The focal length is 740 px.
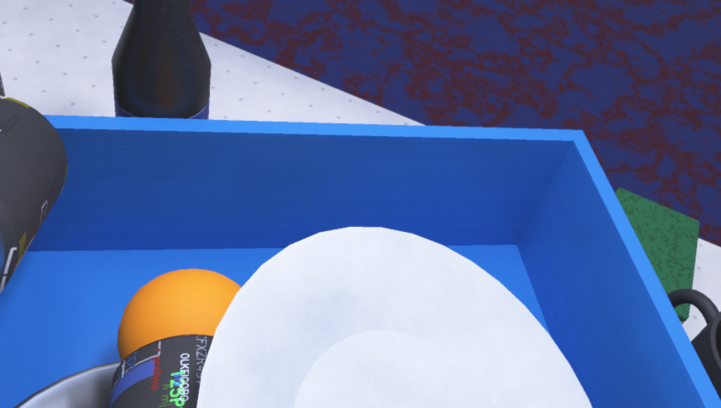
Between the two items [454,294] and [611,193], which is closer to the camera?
[454,294]

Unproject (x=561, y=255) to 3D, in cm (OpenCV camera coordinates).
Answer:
(14.4, 3.7, 53.3)

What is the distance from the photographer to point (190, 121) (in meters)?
0.459

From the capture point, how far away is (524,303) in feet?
1.850

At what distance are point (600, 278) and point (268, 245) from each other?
23.5 centimetres

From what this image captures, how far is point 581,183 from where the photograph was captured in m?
0.507

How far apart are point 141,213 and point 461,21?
212.6 cm

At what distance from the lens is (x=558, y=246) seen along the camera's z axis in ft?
1.764

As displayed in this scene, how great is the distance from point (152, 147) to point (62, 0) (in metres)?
0.333

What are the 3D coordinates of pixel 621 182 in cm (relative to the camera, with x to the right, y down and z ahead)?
(73.3, -6.1, 208.7)

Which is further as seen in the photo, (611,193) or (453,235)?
(453,235)

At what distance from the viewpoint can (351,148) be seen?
0.487 m

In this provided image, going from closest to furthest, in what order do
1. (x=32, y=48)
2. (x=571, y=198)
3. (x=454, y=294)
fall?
(x=454, y=294), (x=571, y=198), (x=32, y=48)

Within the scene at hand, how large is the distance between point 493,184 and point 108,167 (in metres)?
0.265

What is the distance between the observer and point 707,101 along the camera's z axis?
2439 millimetres

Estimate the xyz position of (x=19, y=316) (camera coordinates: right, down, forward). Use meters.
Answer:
(-0.220, 0.072, 0.478)

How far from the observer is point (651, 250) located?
0.576 meters

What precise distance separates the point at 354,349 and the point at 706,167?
6.913 feet

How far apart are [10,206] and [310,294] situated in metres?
0.140

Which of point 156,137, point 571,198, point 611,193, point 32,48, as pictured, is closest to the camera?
point 156,137

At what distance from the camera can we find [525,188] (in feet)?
1.800

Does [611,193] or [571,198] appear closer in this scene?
[611,193]

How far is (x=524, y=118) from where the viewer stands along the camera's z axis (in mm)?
2195
